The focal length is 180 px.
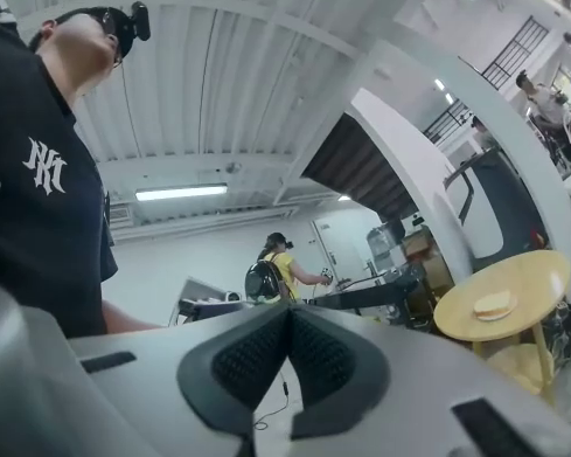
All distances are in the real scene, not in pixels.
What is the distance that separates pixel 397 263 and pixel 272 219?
2.570 m

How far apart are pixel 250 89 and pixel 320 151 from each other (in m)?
1.455

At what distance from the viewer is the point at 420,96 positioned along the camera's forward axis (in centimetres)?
382.6

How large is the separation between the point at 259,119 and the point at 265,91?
0.340m

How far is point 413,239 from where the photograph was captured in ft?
5.555

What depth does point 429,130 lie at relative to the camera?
4.471 metres

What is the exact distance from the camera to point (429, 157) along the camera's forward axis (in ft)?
6.562

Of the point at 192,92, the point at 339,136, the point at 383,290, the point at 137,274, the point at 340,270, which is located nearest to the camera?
the point at 383,290

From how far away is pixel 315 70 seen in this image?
136.7 cm

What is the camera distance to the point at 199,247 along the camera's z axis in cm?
304.2

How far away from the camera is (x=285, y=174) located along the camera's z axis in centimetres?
273.5

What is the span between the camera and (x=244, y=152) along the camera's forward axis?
214.6 cm

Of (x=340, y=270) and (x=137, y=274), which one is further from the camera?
(x=340, y=270)

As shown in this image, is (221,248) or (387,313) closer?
(387,313)

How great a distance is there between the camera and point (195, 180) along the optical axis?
227.8 cm

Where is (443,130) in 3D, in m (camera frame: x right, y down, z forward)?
(5.015, -3.043, 3.974)

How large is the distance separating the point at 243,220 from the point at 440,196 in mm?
3079

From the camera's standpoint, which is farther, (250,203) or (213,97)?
(250,203)

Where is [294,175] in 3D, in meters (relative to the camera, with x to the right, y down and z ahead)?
(0.144, -0.810, 2.644)

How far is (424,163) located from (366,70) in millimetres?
1249

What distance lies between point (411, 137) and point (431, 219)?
1.678 m

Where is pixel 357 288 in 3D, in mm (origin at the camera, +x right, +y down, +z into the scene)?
(562, 470, 1295)

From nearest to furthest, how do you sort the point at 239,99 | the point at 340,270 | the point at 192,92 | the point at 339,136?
1. the point at 192,92
2. the point at 239,99
3. the point at 339,136
4. the point at 340,270
